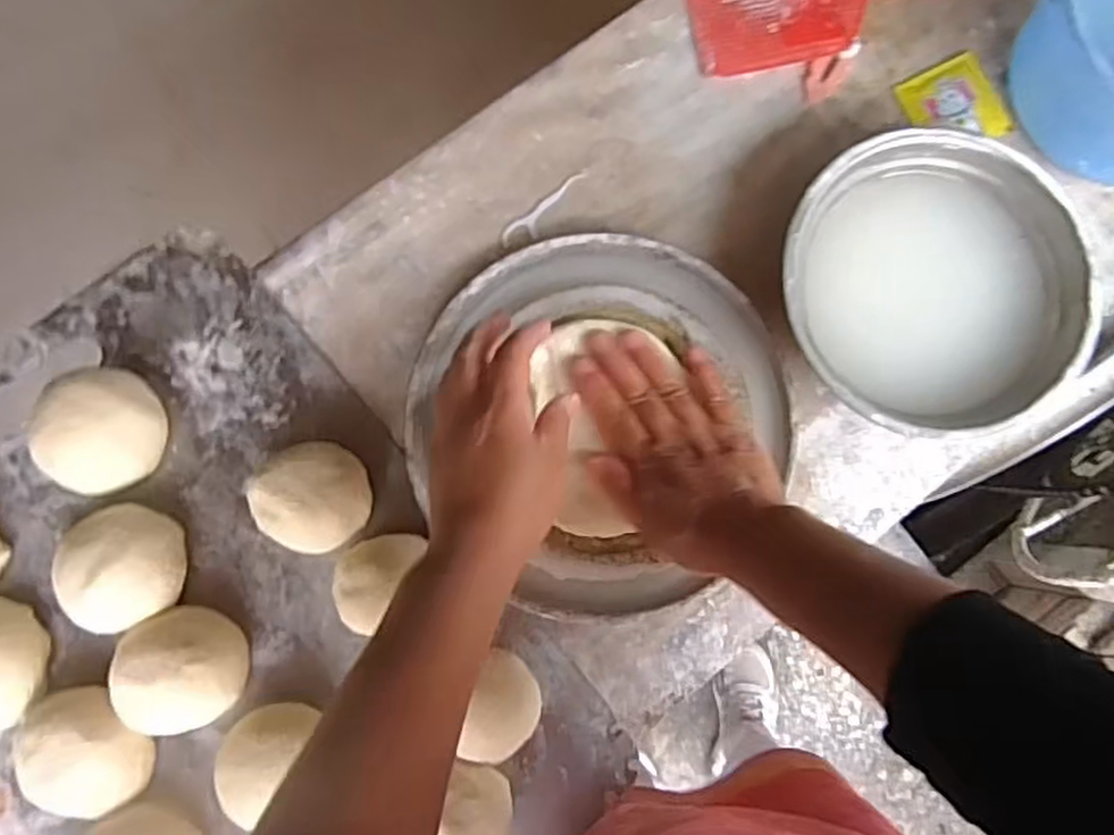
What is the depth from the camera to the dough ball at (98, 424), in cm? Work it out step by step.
Opposite edges: (27, 434), (170, 434)
Actual span parallel to the image plane ≈ 8.4 cm
Span in pixels = 170 - 27 = 143 px
Focal length ≈ 790 px
Depth = focal length · actual span / span in pixels = 790 · 8.4 / 143 = 46.4 cm
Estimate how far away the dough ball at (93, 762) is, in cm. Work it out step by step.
Opposite edges: (11, 754), (157, 754)
Actual span parallel to the image plane ≈ 8.3 cm
Span in pixels = 157 - 11 = 146 px
Depth = focal length · actual span / span in pixels = 790 · 8.3 / 146 = 44.9 cm
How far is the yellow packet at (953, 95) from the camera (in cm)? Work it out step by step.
Opposite edges: (906, 122), (992, 79)
Actual span parallel to the image plane ≈ 6.7 cm
Span in pixels = √((992 - 906)² + (122 - 79)²) = 96 px
Depth = focal length · actual span / span in pixels = 790 · 6.7 / 96 = 55.1 cm
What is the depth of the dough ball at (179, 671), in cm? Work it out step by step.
Opposite edges: (108, 671), (250, 671)
Actual span parallel to the image plane ≈ 8.1 cm
Span in pixels = 250 - 108 = 142 px
Depth = focal length · actual span / span in pixels = 790 · 8.1 / 142 = 45.1 cm
